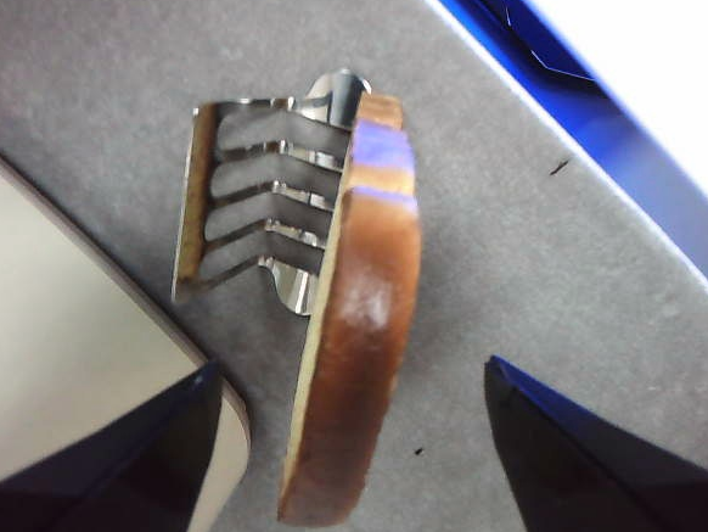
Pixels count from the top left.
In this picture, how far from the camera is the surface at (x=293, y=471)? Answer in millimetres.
roughly 130 mm
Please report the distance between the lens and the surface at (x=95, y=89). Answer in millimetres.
roughly 264 mm
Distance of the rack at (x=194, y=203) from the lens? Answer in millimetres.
roughly 215 mm
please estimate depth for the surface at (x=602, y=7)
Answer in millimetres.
roughly 208 mm
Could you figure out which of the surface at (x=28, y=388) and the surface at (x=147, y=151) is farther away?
the surface at (x=147, y=151)
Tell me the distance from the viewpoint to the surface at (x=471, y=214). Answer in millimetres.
roughly 240 mm
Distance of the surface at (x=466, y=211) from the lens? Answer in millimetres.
roughly 240 mm
